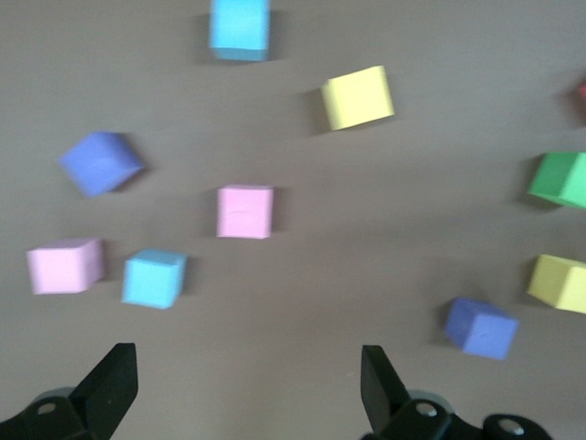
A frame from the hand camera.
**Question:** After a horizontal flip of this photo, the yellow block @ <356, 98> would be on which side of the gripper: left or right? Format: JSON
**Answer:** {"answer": "left"}

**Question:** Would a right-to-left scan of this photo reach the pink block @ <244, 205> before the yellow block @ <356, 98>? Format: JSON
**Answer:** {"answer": "no"}

